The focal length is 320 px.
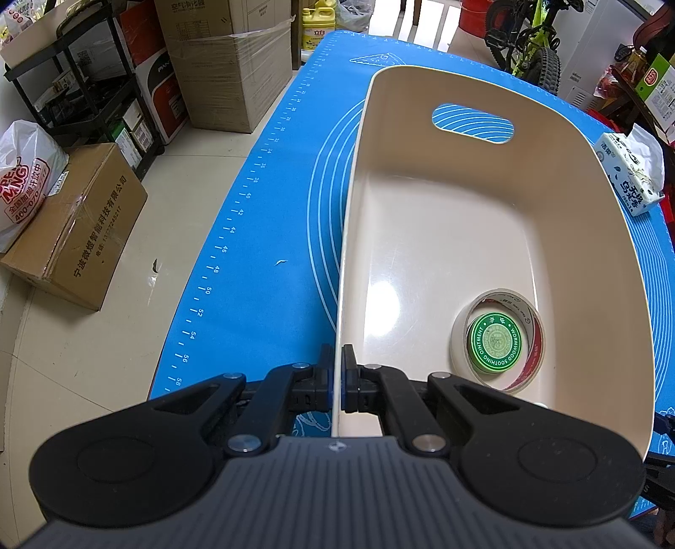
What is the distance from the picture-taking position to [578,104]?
39.30 inches

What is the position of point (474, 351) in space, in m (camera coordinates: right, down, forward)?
(0.101, 0.056, 0.217)

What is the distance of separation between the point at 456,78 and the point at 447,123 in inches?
5.87

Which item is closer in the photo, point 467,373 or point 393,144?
point 467,373

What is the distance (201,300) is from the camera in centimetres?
24.0

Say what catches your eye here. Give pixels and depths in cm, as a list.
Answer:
- bin (582, 237): 21.0 cm
- green tin (494, 343): 21.9 cm

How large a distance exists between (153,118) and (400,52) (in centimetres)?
79.6

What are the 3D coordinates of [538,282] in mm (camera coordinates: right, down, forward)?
(193, 6, 261)

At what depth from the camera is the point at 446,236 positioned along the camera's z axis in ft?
0.91

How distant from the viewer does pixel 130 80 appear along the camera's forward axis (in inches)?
24.13

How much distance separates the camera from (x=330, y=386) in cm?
9.9

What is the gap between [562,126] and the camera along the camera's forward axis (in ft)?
0.68

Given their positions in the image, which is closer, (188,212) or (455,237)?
(455,237)

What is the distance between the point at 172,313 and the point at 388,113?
68.7cm

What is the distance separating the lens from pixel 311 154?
307mm

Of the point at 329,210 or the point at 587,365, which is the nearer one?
the point at 587,365

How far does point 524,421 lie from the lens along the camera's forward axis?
60 millimetres

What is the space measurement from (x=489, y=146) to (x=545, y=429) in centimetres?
27.5
